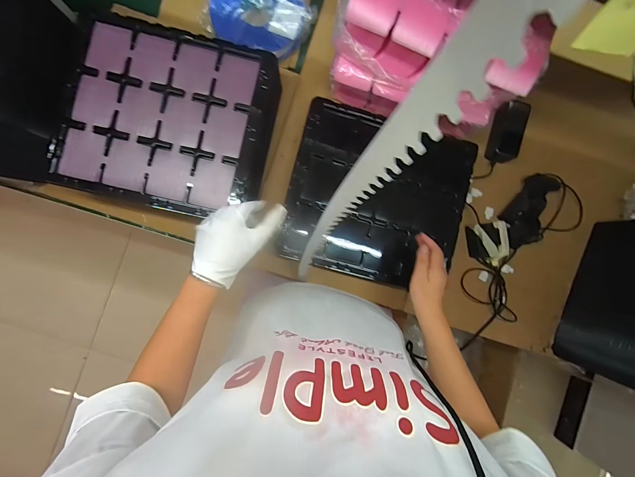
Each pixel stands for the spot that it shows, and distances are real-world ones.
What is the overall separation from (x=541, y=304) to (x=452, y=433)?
1.952ft

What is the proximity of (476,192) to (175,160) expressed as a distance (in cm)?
66.7

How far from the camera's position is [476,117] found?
0.55 metres

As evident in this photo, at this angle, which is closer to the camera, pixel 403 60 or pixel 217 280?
pixel 217 280

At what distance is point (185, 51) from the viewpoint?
0.55 meters

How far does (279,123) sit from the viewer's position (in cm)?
67.5

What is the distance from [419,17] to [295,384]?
548 mm

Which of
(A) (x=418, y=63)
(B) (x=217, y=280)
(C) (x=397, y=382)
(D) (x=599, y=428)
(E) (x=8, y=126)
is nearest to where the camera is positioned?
(C) (x=397, y=382)

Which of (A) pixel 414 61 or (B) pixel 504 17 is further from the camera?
(A) pixel 414 61

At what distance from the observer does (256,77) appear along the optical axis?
0.56 metres

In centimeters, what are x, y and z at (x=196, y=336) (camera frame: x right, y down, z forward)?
(-17.7, 14.4, 42.4)

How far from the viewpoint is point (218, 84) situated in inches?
21.95

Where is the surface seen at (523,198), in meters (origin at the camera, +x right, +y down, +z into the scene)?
(0.481, -0.093, 0.676)

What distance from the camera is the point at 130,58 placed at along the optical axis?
0.54 m

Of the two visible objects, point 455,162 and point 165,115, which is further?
point 455,162

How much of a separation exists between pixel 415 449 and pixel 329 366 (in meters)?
0.10

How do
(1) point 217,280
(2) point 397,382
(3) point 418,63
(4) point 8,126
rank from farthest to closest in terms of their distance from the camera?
(4) point 8,126 → (3) point 418,63 → (1) point 217,280 → (2) point 397,382

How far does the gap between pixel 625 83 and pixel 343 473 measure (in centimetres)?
102.7

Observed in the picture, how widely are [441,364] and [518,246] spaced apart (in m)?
0.40

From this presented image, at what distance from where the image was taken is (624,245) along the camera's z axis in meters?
0.66

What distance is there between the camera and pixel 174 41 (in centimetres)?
54.6

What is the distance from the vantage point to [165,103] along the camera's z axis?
0.55 meters

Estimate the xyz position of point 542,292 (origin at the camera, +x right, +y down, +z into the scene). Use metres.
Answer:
(0.529, 0.127, 0.683)
